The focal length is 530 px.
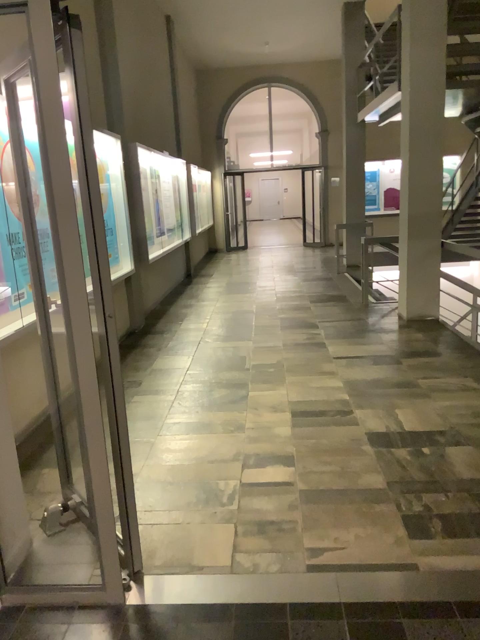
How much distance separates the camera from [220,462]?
3057 mm

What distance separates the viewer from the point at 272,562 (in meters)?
2.17

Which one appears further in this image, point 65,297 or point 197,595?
point 197,595

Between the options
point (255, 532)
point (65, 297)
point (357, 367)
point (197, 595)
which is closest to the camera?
point (65, 297)

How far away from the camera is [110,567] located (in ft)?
6.76

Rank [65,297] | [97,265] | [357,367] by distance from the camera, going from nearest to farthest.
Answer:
1. [65,297]
2. [97,265]
3. [357,367]

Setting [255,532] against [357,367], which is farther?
[357,367]

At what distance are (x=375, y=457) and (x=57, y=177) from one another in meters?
2.26

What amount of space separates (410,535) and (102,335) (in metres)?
1.57

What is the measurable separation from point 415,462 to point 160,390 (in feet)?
6.95

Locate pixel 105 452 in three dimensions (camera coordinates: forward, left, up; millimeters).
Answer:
(1954, 495, -516)

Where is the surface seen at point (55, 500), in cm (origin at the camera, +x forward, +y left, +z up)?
(251, 87, -89)

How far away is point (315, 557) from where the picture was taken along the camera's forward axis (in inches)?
86.2

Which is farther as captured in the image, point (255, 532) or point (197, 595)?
point (255, 532)

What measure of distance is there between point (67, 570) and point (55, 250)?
134cm

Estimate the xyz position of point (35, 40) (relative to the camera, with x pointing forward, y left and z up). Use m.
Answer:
(1.61, 0.62, 0.83)

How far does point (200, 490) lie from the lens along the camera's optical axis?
278 cm

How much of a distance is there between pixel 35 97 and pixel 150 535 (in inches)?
73.4

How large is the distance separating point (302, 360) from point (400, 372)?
2.86 feet

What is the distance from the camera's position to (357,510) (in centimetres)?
251

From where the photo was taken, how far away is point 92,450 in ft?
6.28

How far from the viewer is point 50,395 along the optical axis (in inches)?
76.4

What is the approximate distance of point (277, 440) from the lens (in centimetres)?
330
